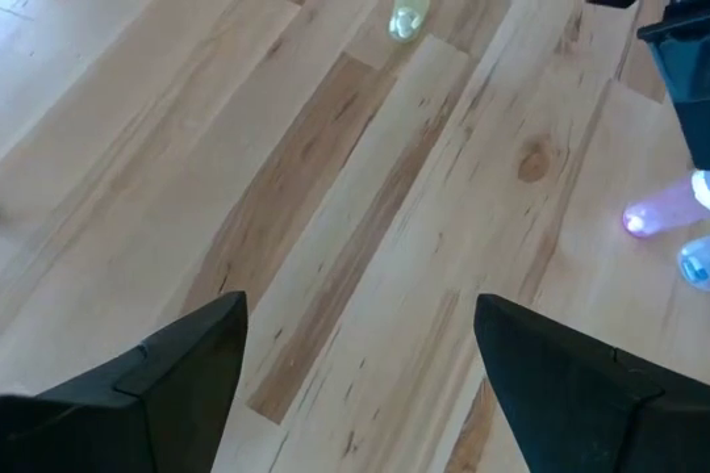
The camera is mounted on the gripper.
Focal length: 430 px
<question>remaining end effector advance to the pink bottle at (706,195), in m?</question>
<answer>0.12 m ahead.</answer>
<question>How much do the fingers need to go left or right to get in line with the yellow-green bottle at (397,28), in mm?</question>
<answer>Roughly 36 mm to the right.</answer>
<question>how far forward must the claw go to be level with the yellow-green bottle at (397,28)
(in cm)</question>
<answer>Roughly 24 cm ahead of the tips.</answer>
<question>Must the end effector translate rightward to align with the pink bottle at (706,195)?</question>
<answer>yes</answer>
